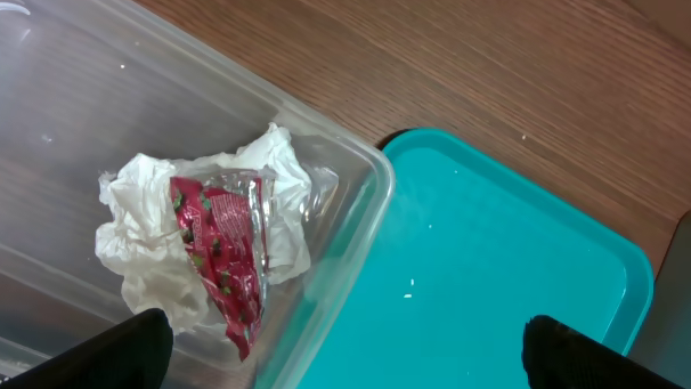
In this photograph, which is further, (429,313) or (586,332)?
(586,332)

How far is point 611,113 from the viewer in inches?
14.01

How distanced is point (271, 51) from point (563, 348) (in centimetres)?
28.6

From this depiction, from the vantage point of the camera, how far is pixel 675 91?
36.9 cm

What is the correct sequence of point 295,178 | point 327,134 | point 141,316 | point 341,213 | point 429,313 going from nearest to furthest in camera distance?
point 141,316, point 327,134, point 295,178, point 341,213, point 429,313

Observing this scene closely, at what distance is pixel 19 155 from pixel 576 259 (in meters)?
0.473

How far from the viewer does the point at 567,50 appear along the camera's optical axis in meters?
0.345

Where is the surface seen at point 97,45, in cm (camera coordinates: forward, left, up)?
(27.2, 18.2, 11.0)

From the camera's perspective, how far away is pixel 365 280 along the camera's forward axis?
1.028 ft

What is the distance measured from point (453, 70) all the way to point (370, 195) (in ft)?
0.556

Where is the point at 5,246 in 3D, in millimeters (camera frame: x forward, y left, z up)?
(267, 246, -38)

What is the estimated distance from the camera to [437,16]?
32.2 cm

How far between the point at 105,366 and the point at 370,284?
0.842ft

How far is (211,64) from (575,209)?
0.337 m

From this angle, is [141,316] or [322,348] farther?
[322,348]

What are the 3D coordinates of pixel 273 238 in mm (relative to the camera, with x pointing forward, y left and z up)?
(261, 51, -31)

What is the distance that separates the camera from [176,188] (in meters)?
0.244

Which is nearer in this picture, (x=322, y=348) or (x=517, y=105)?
(x=322, y=348)

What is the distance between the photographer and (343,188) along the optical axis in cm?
30.1

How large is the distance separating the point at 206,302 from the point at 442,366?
0.211m

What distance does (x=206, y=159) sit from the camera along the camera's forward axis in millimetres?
256

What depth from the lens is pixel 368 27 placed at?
0.312m

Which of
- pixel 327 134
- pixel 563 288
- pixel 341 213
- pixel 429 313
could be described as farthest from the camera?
pixel 563 288
